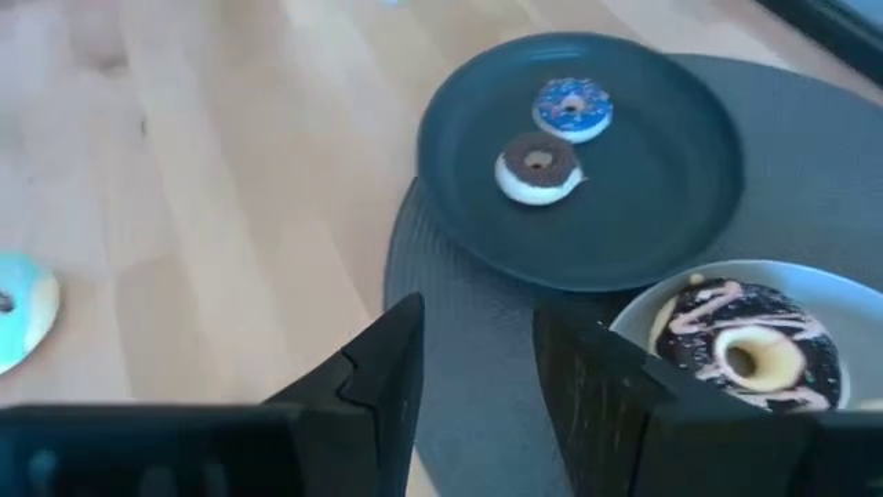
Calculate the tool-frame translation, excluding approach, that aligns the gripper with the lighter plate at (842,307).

right: 19.7 centimetres and down: 5.2 centimetres

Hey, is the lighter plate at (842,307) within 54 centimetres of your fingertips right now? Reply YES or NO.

YES

